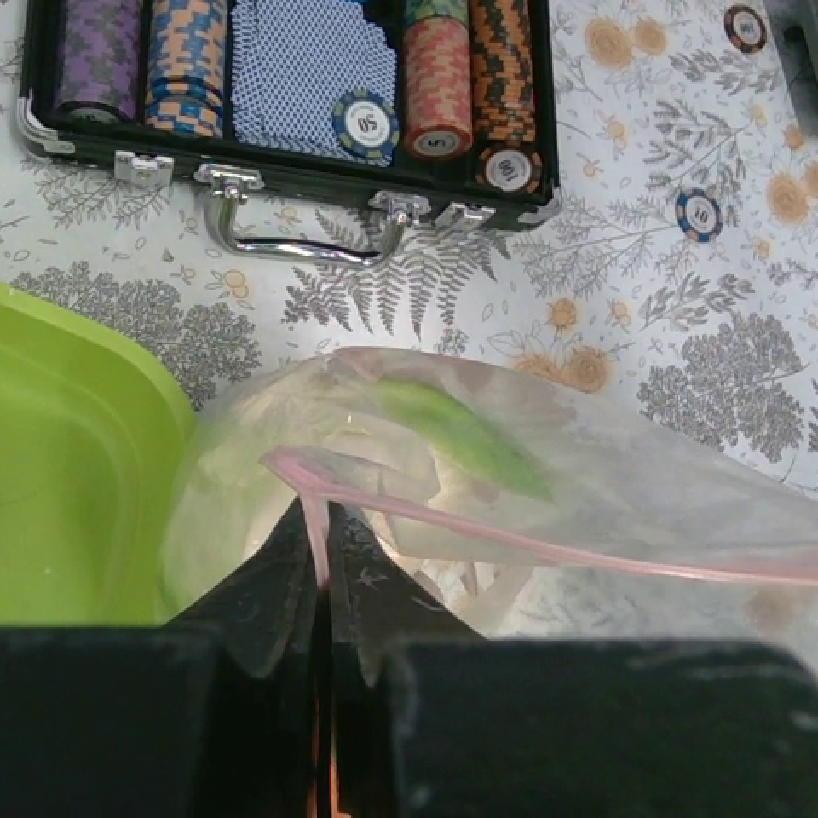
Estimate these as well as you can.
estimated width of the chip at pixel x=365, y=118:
39 mm
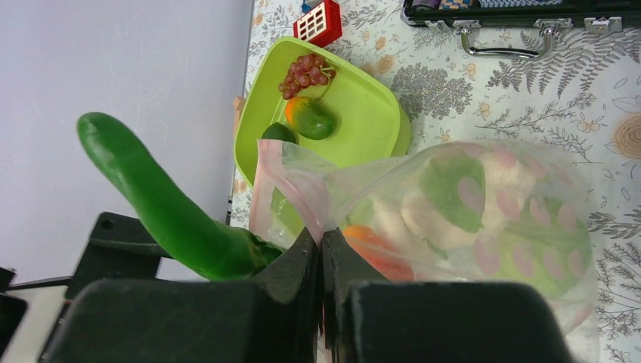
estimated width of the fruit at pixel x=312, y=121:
62 mm
